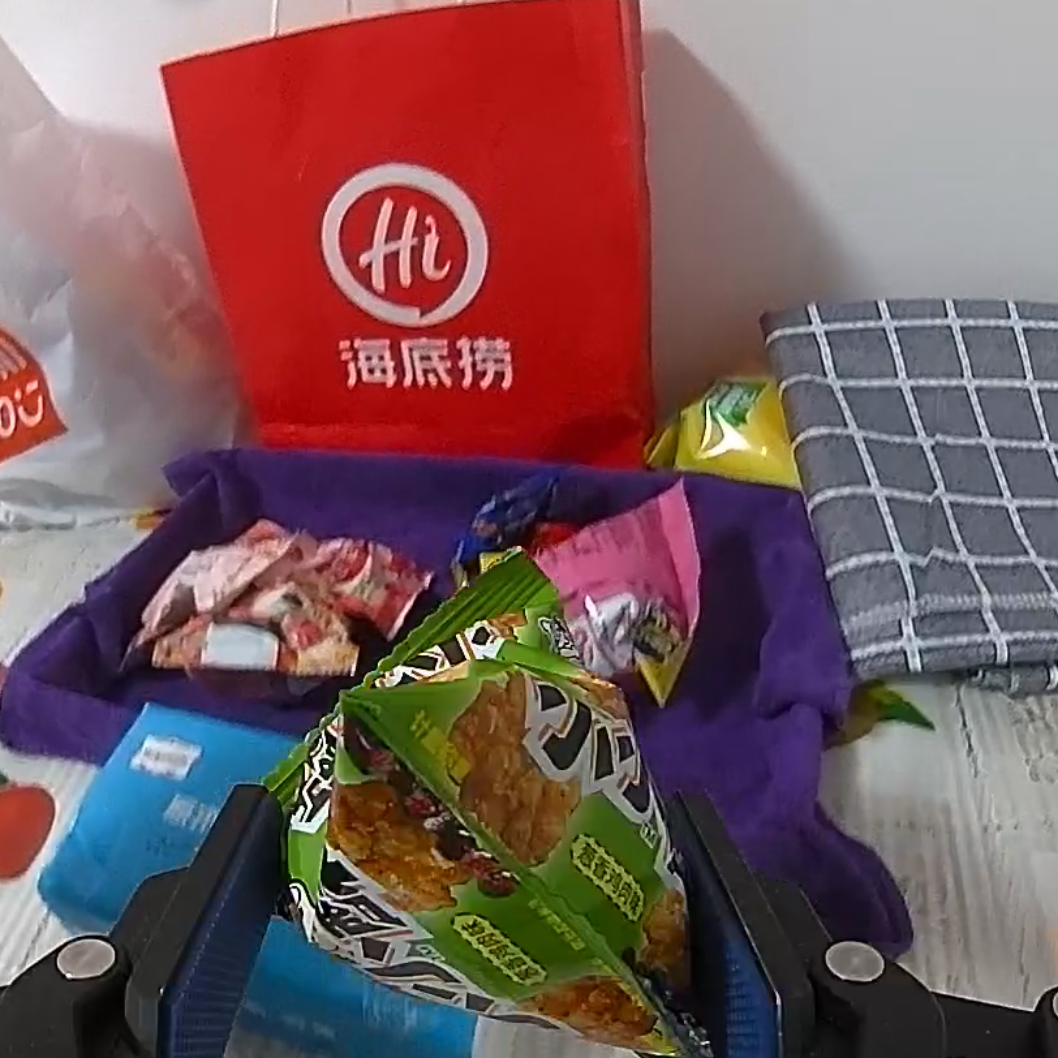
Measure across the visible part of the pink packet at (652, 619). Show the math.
Real size ~ 6.9 cm
Endpoints: (607, 519), (678, 674)
Apparent size = sqrt((678 - 607)**2 + (674 - 519)**2) = 170 px
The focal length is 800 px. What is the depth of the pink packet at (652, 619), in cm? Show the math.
Distance = focal length * real size / apparent size = 800 * 6.9 / 170 = 32.5 cm
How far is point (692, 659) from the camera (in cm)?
34.0
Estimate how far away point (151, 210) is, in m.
0.478
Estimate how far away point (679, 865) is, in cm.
10.0
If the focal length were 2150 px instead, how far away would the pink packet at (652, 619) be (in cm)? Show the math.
Distance = focal length * real size / apparent size = 2150 * 6.9 / 170 = 87.3 cm
